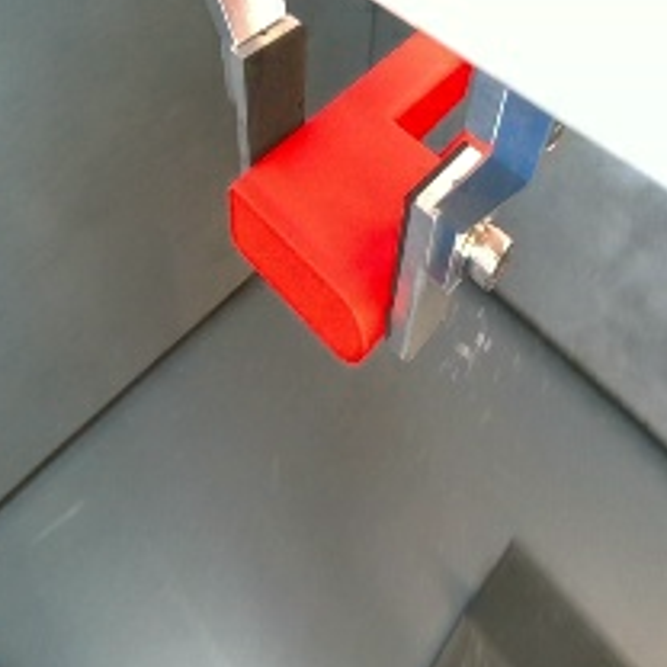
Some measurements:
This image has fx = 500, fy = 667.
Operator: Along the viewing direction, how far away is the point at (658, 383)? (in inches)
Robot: approx. 12.3 inches
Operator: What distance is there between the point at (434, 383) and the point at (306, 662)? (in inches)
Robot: approx. 5.9 inches
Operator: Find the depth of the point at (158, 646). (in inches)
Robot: approx. 9.7 inches
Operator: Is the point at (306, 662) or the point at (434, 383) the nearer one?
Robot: the point at (306, 662)
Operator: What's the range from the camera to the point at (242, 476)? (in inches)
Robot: approx. 11.4 inches
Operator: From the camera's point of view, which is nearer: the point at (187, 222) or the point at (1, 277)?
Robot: the point at (1, 277)
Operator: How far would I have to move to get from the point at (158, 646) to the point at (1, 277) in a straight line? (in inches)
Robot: approx. 6.6 inches
